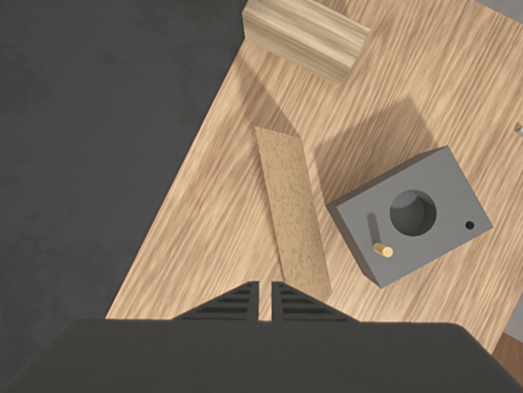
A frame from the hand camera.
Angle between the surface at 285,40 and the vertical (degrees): 0
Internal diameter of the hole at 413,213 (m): 0.04
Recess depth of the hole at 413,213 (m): 0.02
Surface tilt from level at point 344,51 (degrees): 0
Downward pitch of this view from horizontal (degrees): 89
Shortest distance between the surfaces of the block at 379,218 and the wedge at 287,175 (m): 0.01
